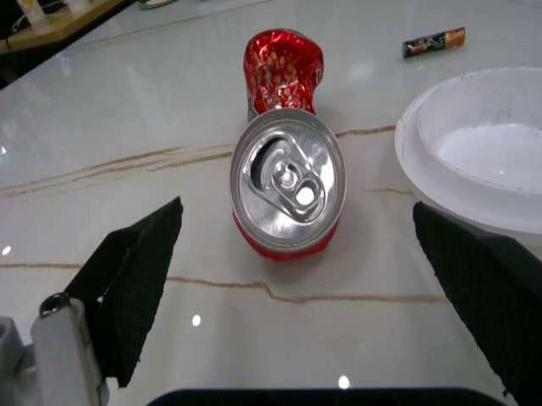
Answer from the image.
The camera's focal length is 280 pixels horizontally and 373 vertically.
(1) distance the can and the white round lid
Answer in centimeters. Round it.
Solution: Approximately 11 cm
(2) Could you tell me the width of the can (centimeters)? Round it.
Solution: Approximately 5 cm
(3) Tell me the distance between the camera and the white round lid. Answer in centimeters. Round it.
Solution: Approximately 14 cm
